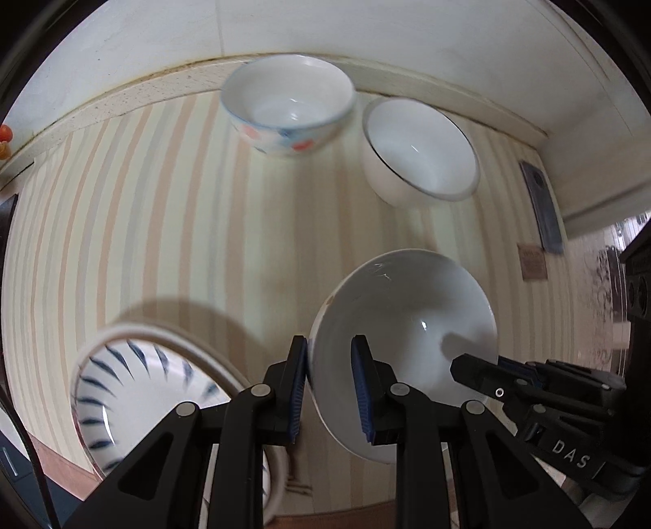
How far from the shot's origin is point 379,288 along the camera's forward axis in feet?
0.482

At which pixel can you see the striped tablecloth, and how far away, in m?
[183,212], 0.200 m

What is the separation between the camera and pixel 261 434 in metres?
0.063

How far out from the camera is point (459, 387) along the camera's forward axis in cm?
14.5

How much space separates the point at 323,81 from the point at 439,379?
0.282 metres

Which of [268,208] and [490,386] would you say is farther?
[268,208]

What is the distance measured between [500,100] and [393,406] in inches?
17.23

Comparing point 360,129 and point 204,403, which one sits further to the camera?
point 360,129

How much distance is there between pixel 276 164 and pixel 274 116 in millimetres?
68

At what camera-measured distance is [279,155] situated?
0.225 metres

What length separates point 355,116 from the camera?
253 mm

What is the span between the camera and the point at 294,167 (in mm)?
227

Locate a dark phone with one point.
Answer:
[543, 203]

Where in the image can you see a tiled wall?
(325, 24)

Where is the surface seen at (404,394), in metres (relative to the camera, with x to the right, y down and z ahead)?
(0.025, 0.038, 0.072)

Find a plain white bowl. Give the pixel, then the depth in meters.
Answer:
[407, 321], 0.153 meters

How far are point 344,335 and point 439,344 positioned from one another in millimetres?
66

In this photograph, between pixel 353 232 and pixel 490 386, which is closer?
pixel 490 386

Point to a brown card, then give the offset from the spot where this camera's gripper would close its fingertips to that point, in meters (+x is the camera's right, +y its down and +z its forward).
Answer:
(533, 262), offset (0.290, -0.055, 0.134)

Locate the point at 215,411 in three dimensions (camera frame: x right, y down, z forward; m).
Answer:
(-0.037, 0.044, 0.068)

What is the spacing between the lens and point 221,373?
16.8 centimetres

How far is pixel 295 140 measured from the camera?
18.0 cm
